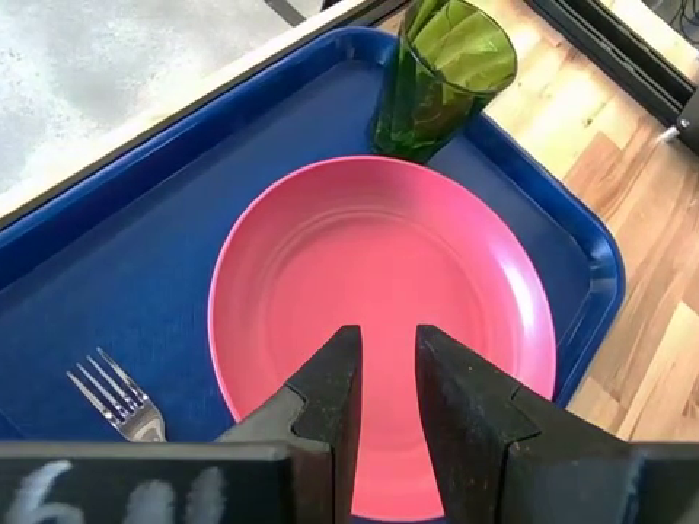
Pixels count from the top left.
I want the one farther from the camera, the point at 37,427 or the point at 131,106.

The point at 131,106.

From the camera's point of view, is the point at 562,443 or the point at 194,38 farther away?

The point at 194,38.

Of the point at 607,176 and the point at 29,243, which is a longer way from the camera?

The point at 607,176.

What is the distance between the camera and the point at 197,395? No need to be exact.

Approximately 301 mm.

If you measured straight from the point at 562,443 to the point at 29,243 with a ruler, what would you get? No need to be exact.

Approximately 329 mm.

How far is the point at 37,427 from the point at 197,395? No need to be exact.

Approximately 89 mm.

